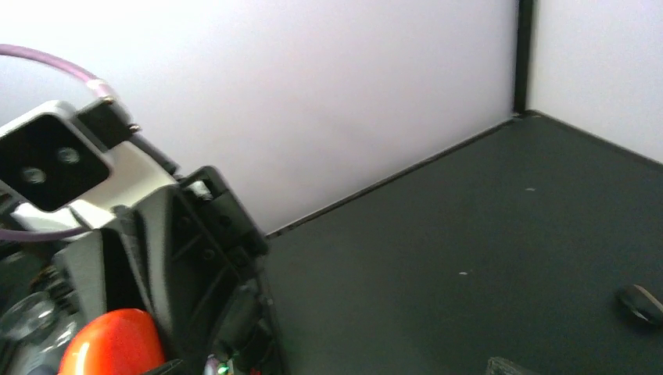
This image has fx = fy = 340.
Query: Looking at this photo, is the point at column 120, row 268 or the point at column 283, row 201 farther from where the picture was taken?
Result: the point at column 283, row 201
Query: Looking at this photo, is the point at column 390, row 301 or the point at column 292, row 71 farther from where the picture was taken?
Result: the point at column 292, row 71
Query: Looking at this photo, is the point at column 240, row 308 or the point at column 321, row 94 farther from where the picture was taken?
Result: the point at column 321, row 94
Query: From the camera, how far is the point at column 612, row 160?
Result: 62.0 cm
